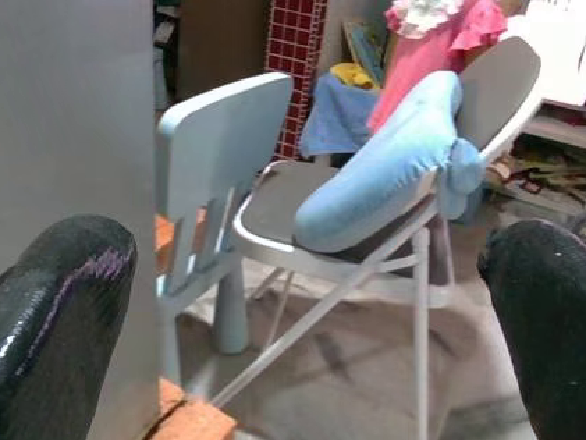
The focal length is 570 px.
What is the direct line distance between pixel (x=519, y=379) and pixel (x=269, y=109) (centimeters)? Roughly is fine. Looks like 94 cm.
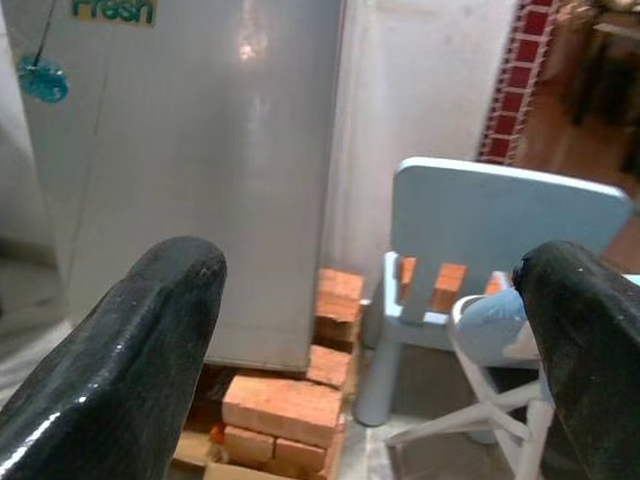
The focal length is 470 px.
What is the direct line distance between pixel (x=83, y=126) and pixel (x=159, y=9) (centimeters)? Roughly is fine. Looks like 21 cm.
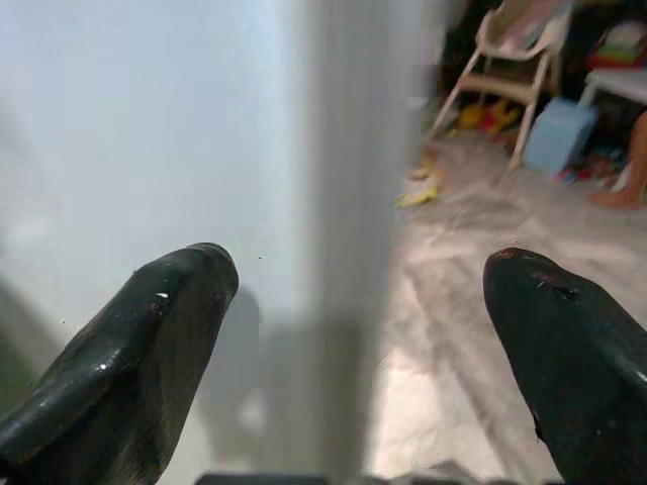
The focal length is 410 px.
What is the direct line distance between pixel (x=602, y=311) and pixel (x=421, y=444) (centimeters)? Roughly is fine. Looks like 93 cm.
